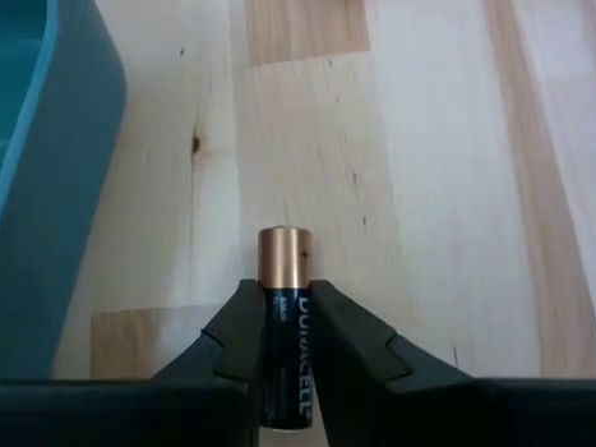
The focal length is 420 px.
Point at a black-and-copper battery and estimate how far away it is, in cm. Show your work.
Pixel: (283, 240)
Edge pixels: (284, 227), (286, 429)
Size in pixels = sqrt((286 - 284)**2 + (429 - 227)**2) = 202 px
Actual size ~ 4.7 cm
Distance = focal length * actual size / size in pixels = 420 * 4.7 / 202 = 9.8 cm
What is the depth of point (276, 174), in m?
0.125
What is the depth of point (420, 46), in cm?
12.8
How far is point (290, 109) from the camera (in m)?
0.130
